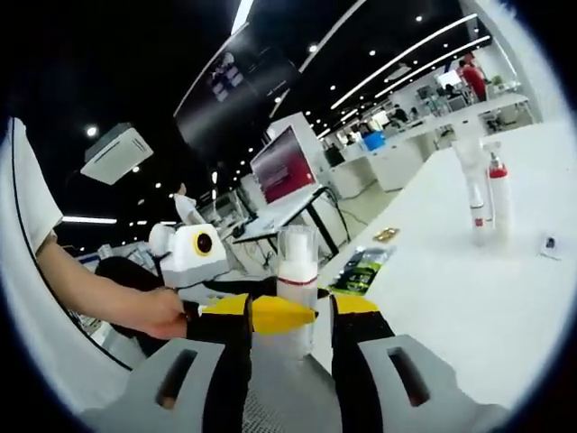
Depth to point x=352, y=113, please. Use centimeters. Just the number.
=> 475.3
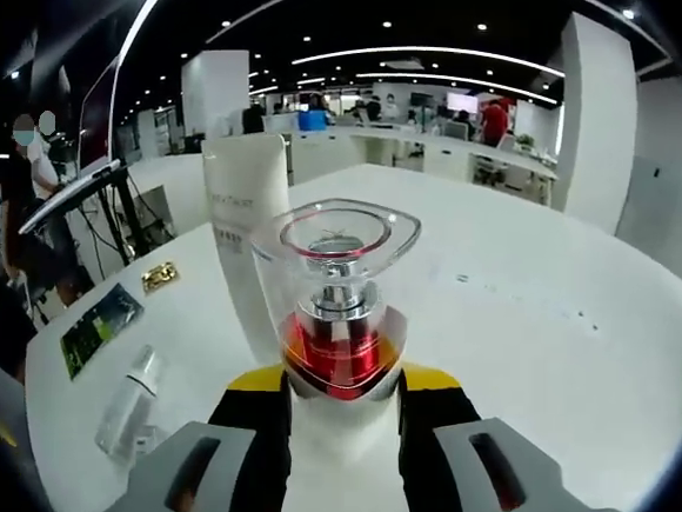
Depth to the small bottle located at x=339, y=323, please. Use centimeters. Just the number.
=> 7.0
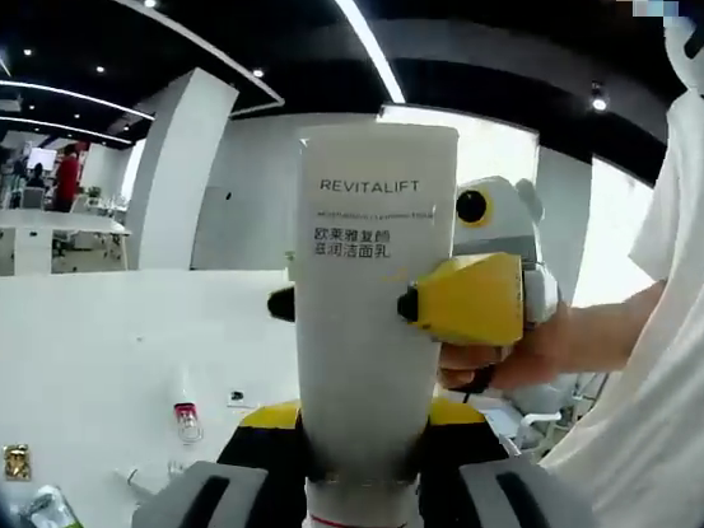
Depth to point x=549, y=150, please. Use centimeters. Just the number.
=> 209.0
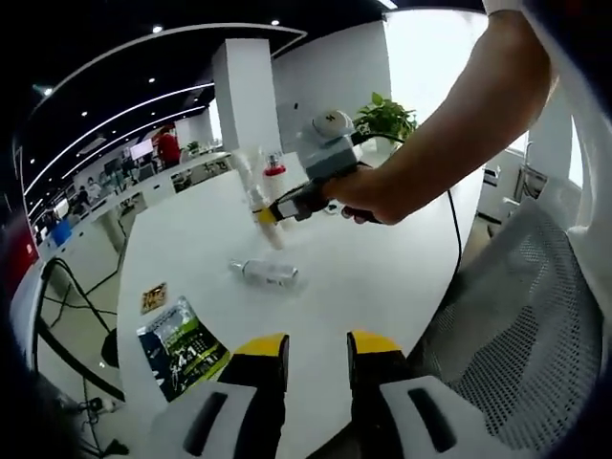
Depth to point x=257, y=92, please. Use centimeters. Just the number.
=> 216.8
